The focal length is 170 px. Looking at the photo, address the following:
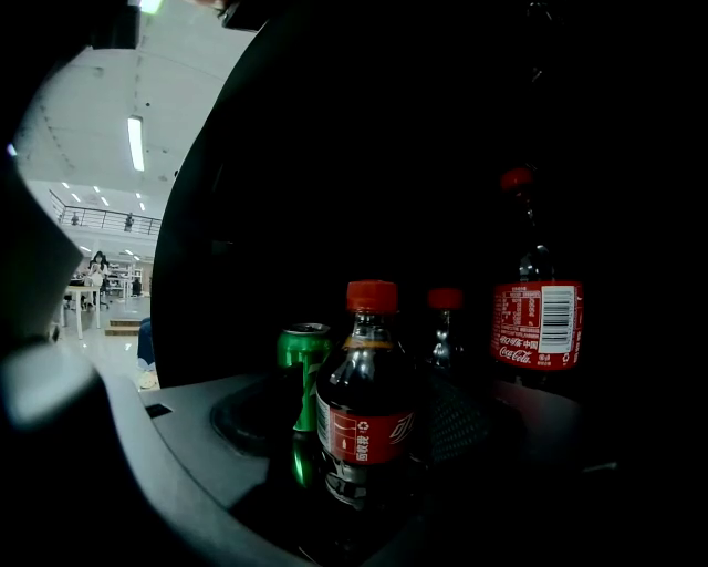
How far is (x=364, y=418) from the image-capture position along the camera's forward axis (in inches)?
2.66

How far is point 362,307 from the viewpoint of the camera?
82mm
